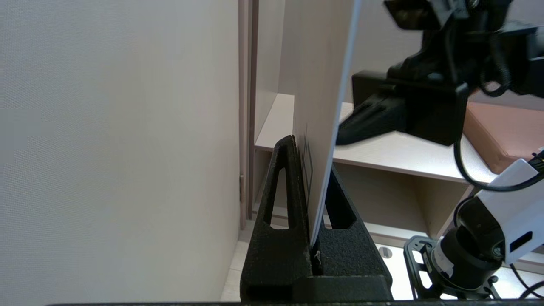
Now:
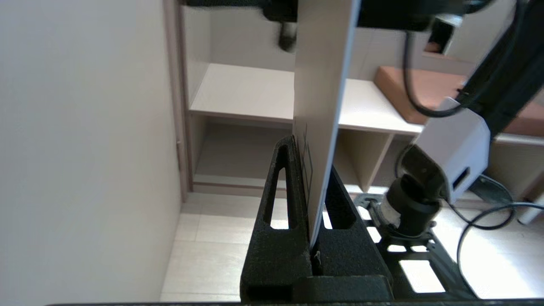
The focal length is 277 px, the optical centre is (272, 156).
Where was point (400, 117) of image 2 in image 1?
[485, 166]
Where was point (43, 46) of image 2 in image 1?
[134, 131]
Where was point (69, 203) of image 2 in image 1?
[141, 260]
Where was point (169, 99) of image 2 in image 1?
[237, 137]
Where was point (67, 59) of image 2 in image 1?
[152, 134]
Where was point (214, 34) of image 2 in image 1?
[285, 66]
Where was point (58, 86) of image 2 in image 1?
[142, 160]
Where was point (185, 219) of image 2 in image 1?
[241, 247]
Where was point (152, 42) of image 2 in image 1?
[227, 90]
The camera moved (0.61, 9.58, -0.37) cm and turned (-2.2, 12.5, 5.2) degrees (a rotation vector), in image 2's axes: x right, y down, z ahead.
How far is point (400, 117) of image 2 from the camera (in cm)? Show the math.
In image 1: (485, 166)
Lens distortion: small
Without the rotation = (485, 166) rotated by (2.2, -12.5, -5.2) degrees = (401, 140)
Shift in y = 140 - 117 = 23 px
Pixels from centre = 140 - 156 = -16 px
Depth = (focal length * move down - pixels from centre * move ahead) / shift = (277 * 9.58 - (-16) * (-0.37)) / 23 = (2653.66 - 5.92) / 23 = 2647.74 / 23 = 115.1 cm
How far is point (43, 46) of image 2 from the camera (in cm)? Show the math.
In image 1: (134, 131)
Lens distortion: small
Without the rotation = (134, 131) rotated by (2.2, -12.5, -5.2) degrees = (45, 133)
Shift in y = 133 - 46 = 87 px
Pixels from centre = 133 - 156 = -23 px
Depth = (focal length * move down - pixels from centre * move ahead) / shift = (277 * 9.58 - (-23) * (-0.37)) / 87 = (2653.66 - 8.51) / 87 = 2645.15 / 87 = 30.4 cm
